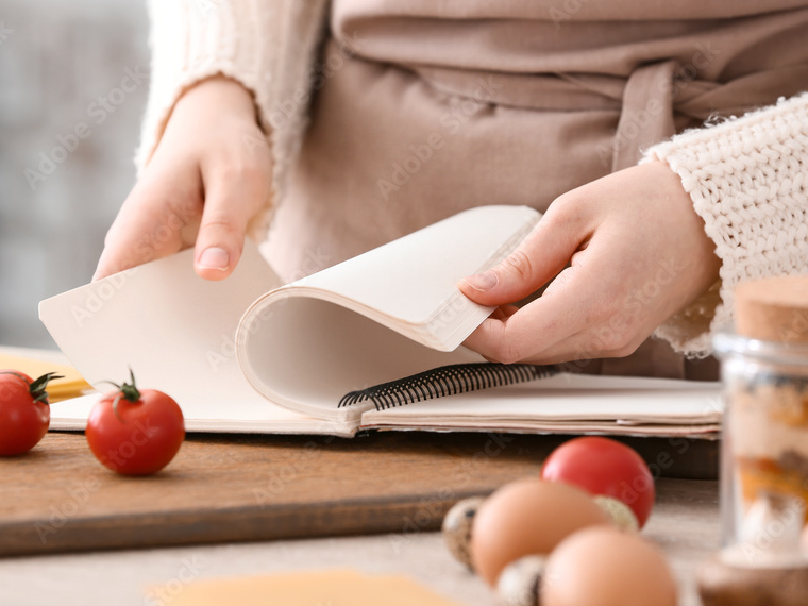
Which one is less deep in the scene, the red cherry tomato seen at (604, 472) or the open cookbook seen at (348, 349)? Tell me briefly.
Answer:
Closer: the red cherry tomato
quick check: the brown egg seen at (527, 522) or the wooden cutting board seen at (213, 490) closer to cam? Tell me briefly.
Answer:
The brown egg is closer to the camera.
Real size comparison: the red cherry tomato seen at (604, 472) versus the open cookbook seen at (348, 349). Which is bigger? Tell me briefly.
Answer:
Going with the open cookbook.
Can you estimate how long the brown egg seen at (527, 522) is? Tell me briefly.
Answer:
5.0 cm end to end.
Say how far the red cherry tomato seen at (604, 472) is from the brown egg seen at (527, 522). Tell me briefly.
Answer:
Estimated: 10.0 cm.
